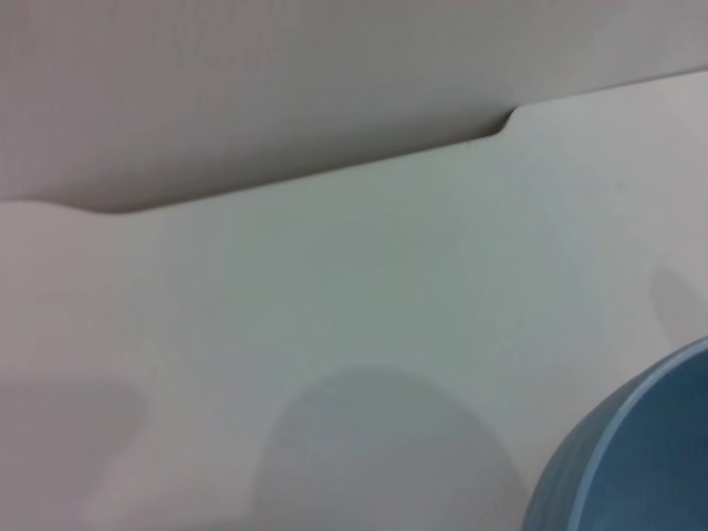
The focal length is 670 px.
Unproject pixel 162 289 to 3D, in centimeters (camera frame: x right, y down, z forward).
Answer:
(-9.6, 1.1, 35.1)

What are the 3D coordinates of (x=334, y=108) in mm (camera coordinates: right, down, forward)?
(-8, -103, 434)

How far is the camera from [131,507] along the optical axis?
287 mm

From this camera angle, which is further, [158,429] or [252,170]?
[252,170]

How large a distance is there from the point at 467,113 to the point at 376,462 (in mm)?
299

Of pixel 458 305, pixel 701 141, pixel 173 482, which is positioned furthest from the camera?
pixel 701 141

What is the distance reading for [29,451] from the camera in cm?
28.9

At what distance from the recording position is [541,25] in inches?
18.43

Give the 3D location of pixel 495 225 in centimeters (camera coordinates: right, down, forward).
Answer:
(10.2, -3.0, 46.2)

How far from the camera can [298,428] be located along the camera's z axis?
330mm

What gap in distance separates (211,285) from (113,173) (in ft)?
0.303

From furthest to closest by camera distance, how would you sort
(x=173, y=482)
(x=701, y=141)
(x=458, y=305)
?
(x=701, y=141) > (x=458, y=305) > (x=173, y=482)

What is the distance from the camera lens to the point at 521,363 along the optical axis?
1.310 feet

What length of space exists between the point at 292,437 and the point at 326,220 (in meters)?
0.143

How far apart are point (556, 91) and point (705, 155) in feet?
0.518

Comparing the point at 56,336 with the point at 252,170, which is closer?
the point at 56,336

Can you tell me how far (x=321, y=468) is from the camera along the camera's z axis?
0.322m

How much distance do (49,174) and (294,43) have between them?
149 mm

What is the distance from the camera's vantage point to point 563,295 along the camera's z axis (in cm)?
44.5

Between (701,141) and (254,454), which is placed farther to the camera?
(701,141)

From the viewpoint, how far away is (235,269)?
372 mm

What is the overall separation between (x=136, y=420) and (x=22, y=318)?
75 mm

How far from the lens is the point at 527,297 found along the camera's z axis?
0.433m
